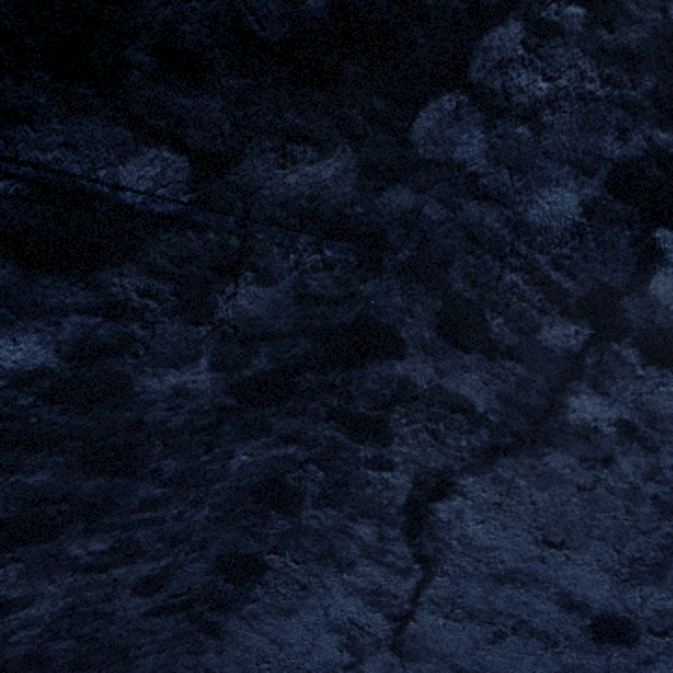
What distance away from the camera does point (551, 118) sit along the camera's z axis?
4.49 ft

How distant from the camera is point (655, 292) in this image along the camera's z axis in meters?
1.49

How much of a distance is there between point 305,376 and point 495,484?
69 centimetres

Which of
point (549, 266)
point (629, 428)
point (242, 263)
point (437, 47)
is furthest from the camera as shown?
point (629, 428)

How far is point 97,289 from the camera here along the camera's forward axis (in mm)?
1270

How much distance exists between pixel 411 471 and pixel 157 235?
1.02 meters

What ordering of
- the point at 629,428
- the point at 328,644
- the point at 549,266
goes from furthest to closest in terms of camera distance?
the point at 328,644 → the point at 629,428 → the point at 549,266

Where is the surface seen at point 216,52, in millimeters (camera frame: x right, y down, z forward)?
(-195, -481, 1083)

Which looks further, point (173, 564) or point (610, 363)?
point (173, 564)

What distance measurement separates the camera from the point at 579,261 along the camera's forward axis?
1486 mm

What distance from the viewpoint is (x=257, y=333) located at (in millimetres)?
1510

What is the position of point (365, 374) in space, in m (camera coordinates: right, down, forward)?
(0.09, 0.11, 1.70)

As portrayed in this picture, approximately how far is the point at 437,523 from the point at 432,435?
34cm

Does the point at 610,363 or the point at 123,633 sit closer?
the point at 610,363

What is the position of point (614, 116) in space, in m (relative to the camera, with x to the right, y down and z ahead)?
(0.65, -0.51, 1.34)

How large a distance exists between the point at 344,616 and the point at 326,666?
28 cm

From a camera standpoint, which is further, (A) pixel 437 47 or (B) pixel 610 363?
(B) pixel 610 363

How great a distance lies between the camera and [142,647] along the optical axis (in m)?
2.15

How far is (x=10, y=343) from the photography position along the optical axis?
4.14ft

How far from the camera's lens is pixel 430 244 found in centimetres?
153

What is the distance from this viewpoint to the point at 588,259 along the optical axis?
1.48 metres

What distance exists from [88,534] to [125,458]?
275 mm

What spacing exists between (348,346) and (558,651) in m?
1.43
